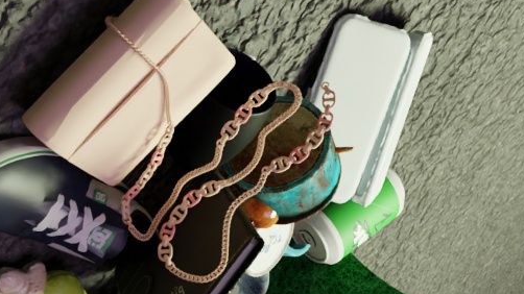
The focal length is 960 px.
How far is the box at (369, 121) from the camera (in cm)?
106.7
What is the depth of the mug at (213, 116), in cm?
88.5
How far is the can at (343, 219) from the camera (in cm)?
121.8
